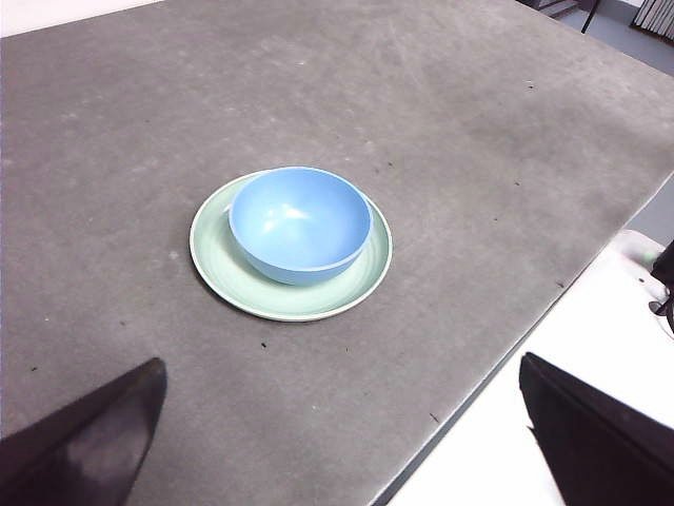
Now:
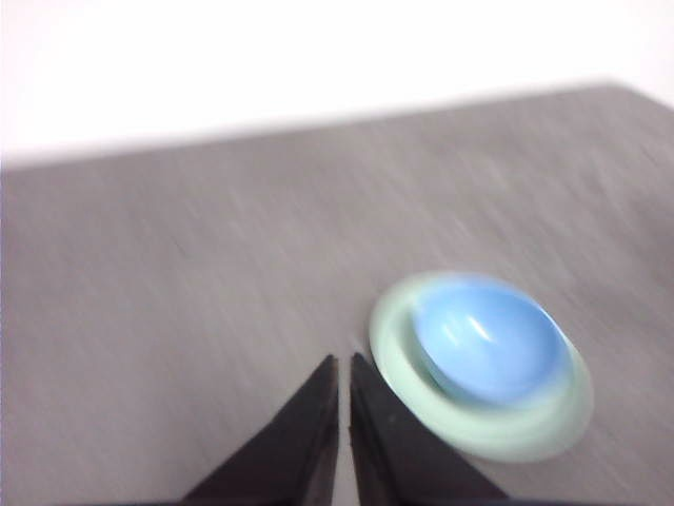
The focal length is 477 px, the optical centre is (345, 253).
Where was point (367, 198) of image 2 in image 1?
[161, 100]
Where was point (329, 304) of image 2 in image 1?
[137, 222]
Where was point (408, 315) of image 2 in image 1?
[225, 216]
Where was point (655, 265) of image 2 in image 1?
[448, 125]
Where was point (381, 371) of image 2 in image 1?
[206, 277]
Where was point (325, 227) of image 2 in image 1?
[117, 139]
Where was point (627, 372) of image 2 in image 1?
[430, 225]
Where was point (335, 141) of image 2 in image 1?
[111, 38]
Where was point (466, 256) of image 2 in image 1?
[277, 146]
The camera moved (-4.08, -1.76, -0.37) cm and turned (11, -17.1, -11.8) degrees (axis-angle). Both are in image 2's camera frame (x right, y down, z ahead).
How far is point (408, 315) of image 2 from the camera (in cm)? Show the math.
Match in image 1: (225, 216)
Lens distortion: small
Without the rotation = (225, 216) rotated by (-11, 17.1, 11.8) degrees = (370, 299)
Parallax in x = 370 - 408 = -38 px
Pixels from centre = 370 - 345 = 25 px
Depth = (focal length × move right - pixels from centre × move ahead) / parallax = (477 × (-4.08) - 25 × (-0.37)) / (-38) = (-1946.16 - (-9.25)) / (-38) = -1936.91 / (-38) = 51.0 cm
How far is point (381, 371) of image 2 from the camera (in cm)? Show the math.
Match in image 1: (206, 277)
Lens distortion: small
Without the rotation = (206, 277) rotated by (-11, 17.1, 11.8) degrees = (339, 354)
Parallax in x = 339 - 381 = -42 px
Pixels from centre = 339 - 345 = -6 px
Depth = (focal length × move right - pixels from centre × move ahead) / parallax = (477 × (-4.08) - (-6) × (-0.37)) / (-42) = (-1946.16 - 2.22) / (-42) = -1948.38 / (-42) = 46.4 cm
